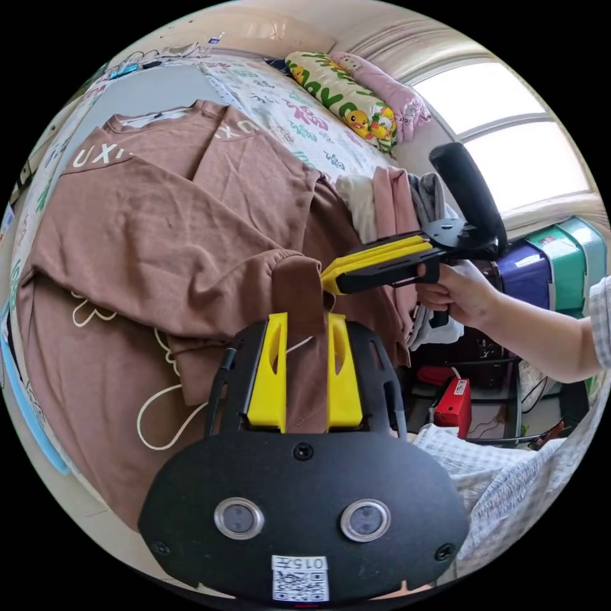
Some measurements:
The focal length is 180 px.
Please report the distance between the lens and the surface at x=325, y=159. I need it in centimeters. 34.9 centimeters
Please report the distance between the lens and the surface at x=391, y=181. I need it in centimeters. 22.1 centimeters
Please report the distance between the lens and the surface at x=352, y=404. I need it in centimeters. 6.5 centimeters
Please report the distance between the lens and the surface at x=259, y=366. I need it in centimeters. 8.0 centimeters
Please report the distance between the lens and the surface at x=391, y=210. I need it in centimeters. 22.9 centimeters
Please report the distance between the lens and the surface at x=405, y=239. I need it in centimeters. 14.2 centimeters
